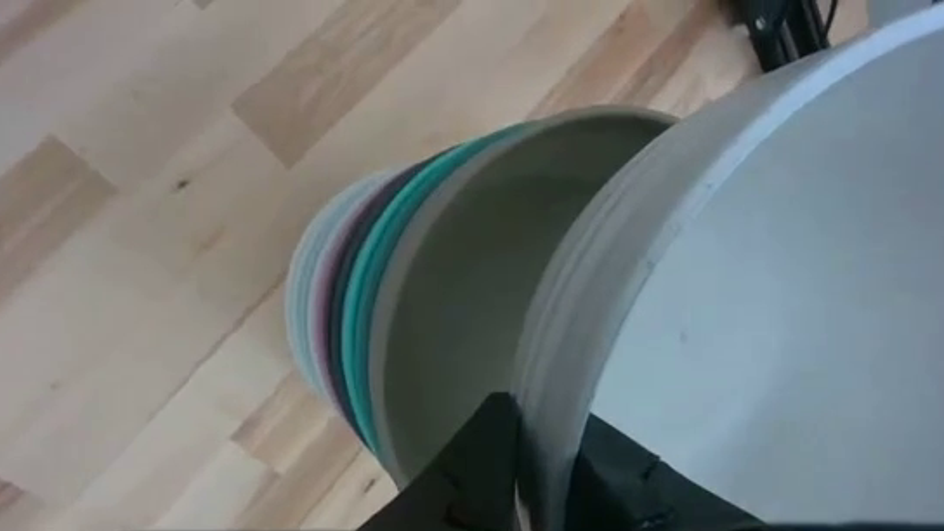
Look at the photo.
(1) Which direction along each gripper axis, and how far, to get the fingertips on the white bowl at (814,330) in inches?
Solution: Roughly 3.1 inches right, 0.1 inches up and 1.5 inches forward.
